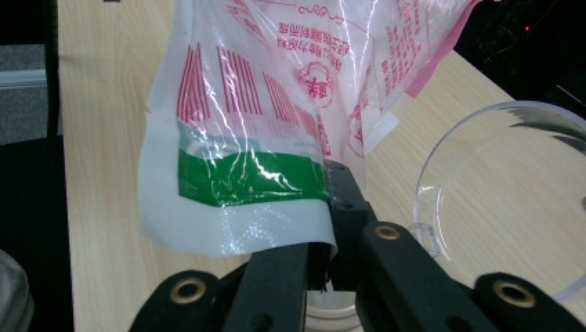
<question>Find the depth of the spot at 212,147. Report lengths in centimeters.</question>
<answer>7.9</answer>
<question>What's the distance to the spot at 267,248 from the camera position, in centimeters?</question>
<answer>7.1</answer>
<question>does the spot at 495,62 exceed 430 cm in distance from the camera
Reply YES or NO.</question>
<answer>NO.</answer>
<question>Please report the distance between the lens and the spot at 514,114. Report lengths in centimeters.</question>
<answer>12.2</answer>
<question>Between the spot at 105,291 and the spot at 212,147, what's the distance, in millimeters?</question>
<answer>183</answer>
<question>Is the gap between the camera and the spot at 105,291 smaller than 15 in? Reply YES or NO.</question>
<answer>YES.</answer>
